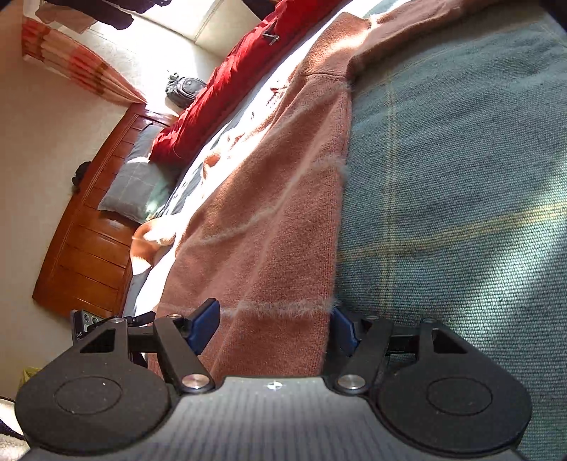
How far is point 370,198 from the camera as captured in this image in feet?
0.50

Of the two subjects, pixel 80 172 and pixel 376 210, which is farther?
pixel 80 172

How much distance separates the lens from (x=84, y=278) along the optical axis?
44.93 inches

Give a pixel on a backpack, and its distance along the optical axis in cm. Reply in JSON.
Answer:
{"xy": [186, 87], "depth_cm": 171.8}

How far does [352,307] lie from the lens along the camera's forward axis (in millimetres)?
135

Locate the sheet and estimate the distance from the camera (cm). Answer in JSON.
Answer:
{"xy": [461, 213], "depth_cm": 10.1}

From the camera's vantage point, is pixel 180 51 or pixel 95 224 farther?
pixel 180 51

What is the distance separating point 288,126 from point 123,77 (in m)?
1.89

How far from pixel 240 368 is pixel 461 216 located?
0.16 meters

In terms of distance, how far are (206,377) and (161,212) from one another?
1.37 m

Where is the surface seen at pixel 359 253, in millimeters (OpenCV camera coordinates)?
(48, 5, 144)

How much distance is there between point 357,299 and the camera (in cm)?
13.4

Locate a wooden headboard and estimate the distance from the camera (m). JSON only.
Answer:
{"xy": [92, 241], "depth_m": 1.210}

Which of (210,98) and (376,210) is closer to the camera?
(376,210)

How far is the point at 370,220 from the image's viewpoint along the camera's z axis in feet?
0.48

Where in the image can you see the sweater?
(276, 213)

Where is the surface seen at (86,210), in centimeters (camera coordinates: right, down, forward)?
(-107.2, -18.9, 122.1)

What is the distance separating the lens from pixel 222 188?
1.024ft

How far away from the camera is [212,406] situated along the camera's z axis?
46mm

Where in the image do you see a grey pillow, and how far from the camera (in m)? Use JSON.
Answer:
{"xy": [138, 184], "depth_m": 1.285}

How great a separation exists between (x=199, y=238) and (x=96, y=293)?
1216 mm

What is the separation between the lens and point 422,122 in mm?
135
